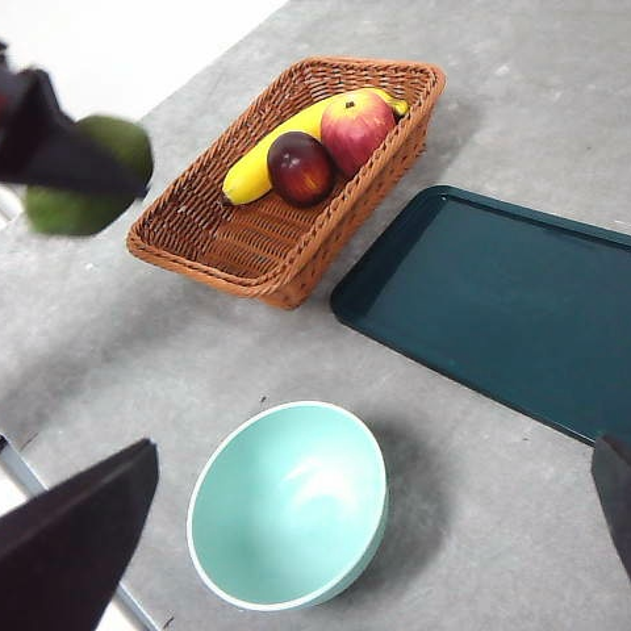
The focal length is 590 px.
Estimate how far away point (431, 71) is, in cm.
53.9
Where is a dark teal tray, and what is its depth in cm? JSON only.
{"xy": [534, 309], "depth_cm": 42.8}
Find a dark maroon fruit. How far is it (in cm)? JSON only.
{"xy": [299, 166], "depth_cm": 52.4}
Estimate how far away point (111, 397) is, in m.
0.497
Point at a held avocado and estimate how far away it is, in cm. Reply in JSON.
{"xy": [72, 210], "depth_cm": 35.2}
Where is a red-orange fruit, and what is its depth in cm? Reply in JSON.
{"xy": [355, 128], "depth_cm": 51.9}
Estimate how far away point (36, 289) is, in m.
0.621
